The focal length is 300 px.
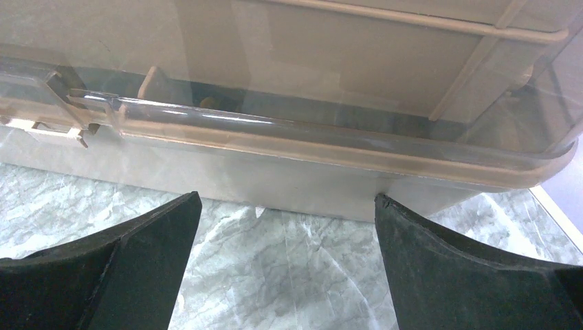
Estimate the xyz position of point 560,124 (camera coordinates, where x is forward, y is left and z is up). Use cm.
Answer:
(10.2, -9.1, 1.4)

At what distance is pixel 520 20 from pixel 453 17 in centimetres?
1.7

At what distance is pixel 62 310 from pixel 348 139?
86 mm

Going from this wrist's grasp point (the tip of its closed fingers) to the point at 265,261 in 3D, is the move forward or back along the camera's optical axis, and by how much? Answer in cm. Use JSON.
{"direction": "forward", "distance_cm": 4.6}

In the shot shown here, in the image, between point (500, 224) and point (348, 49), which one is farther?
point (500, 224)

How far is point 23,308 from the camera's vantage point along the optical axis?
5.6cm

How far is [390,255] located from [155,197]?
168mm

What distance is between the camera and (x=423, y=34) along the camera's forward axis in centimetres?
8.9

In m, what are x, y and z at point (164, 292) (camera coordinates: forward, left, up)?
(0.111, 0.050, -0.048)

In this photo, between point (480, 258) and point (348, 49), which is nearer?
point (480, 258)

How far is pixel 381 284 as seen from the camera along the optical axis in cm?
19.1

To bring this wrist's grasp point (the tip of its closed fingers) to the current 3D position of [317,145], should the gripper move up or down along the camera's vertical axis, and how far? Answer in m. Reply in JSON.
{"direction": "up", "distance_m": 0.025}

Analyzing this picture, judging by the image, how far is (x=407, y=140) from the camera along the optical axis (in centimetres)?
10.0

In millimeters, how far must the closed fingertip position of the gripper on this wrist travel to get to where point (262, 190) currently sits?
26

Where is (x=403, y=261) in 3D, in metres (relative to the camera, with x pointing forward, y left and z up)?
(0.107, -0.039, -0.035)

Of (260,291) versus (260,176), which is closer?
(260,176)

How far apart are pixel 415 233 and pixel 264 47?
0.261 ft

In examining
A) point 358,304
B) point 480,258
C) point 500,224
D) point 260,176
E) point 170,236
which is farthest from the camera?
point 500,224

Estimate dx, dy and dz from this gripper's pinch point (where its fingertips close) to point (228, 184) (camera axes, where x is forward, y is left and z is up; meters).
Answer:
(0.023, 0.034, 0.007)

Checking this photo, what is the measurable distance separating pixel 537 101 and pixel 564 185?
0.19m

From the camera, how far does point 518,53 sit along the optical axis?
0.292 feet

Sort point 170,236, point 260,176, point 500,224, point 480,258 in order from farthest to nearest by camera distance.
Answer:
point 500,224 > point 260,176 > point 170,236 > point 480,258

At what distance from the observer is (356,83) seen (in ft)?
0.36

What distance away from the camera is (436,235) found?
0.299ft

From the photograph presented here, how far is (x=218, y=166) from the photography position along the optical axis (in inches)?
5.79

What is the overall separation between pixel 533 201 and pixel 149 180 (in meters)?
0.28

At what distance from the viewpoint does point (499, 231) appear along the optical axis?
0.21 metres
